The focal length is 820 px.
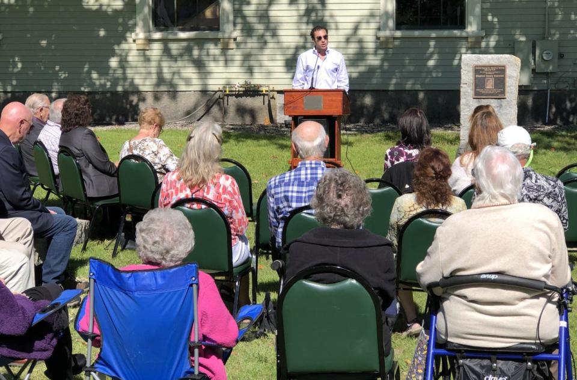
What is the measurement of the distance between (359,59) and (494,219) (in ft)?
45.4

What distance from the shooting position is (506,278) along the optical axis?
142 inches

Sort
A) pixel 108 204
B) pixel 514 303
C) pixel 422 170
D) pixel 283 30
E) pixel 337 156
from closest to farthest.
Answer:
pixel 514 303 < pixel 422 170 < pixel 108 204 < pixel 337 156 < pixel 283 30

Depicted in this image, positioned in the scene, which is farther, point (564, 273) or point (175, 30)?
point (175, 30)

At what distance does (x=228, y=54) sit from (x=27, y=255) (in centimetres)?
1273

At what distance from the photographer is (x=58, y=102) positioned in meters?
8.73

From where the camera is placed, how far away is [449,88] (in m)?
17.3

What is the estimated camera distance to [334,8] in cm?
1722

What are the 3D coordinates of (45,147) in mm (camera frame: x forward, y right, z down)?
(8625, -2546, -451)

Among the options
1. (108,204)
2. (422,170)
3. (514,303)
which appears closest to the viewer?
(514,303)

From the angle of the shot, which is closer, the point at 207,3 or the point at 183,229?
the point at 183,229

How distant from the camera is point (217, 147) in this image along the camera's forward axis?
18.9ft

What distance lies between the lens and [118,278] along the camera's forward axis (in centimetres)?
364

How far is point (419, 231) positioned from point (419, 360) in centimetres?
115

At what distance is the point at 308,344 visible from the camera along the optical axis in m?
3.71

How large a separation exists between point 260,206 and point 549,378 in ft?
9.62

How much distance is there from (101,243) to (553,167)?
674cm

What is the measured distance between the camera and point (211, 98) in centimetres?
1778

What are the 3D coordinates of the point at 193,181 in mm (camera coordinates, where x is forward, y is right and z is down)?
(5719, -663, -56)

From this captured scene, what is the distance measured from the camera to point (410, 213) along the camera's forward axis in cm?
542

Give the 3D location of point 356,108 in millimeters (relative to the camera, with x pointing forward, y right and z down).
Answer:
(17500, 1453, -1735)

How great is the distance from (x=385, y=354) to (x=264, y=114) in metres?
13.9

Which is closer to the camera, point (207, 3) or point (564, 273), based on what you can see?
point (564, 273)
